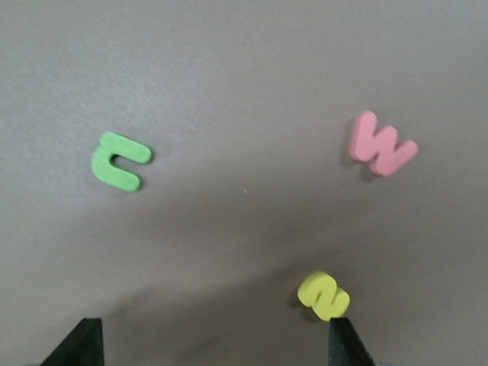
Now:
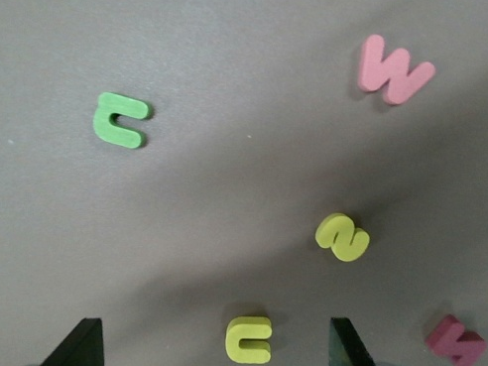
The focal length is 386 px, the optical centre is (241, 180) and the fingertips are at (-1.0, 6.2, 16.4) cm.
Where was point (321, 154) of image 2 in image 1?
[311, 214]
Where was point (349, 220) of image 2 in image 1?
[332, 280]
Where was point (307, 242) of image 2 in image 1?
[289, 298]
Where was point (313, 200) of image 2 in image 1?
[300, 258]
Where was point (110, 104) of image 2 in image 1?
[112, 145]
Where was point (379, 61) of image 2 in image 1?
[371, 136]
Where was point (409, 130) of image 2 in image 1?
[391, 200]
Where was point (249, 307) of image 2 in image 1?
[226, 363]
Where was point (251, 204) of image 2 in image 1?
[239, 256]
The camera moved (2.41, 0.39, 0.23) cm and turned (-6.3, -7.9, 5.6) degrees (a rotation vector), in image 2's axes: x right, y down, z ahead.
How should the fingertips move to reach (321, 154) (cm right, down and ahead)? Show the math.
Same point in image 1: (311, 214)
Lens distortion: small
With the camera's turn undone = (311, 214) rotated by (6.3, 7.9, -5.6) degrees = (368, 162)
Parallax in x = 368 - 321 = 47 px
Pixels from centre = 368 - 241 = 127 px
Depth = (focal length * move right - pixels from centre * move ahead) / parallax = (386 * 2.41 - 127 * 0.23) / 47 = (930.26 - 29.21) / 47 = 901.05 / 47 = 19.2 cm
Right of the camera = (x - centre x) * depth / focal length = (321 - 241) * 19.2 / 386 = 4.0 cm
Down from the camera = (y - centre y) * depth / focal length = (154 - 180) * 19.2 / 386 = -1.3 cm
From the fingertips = (right, down, depth) - fingertips = (4.0, -1.3, 19.2) - (-1.0, 6.2, 16.4) = (5.0, -7.5, 2.8) cm
Between the fingers? no
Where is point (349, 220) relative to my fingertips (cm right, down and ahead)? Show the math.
Same point in image 1: (332, 280)
Lens distortion: small
With the camera's turn undone = (332, 280) rotated by (6.3, 7.9, -5.6) degrees = (395, 227)
Parallax in x = 395 - 349 = 46 px
Pixels from centre = 395 - 241 = 154 px
Depth = (focal length * move right - pixels from centre * move ahead) / parallax = (386 * 2.41 - 154 * 0.23) / 46 = (930.26 - 35.42) / 46 = 894.84 / 46 = 19.5 cm
Right of the camera = (x - centre x) * depth / focal length = (349 - 241) * 19.5 / 386 = 5.5 cm
Down from the camera = (y - centre y) * depth / focal length = (220 - 180) * 19.5 / 386 = 2.0 cm
From the fingertips = (right, down, depth) - fingertips = (5.5, 2.0, 19.5) - (-1.0, 6.2, 16.4) = (6.5, -4.2, 3.1) cm
Between the fingers? no
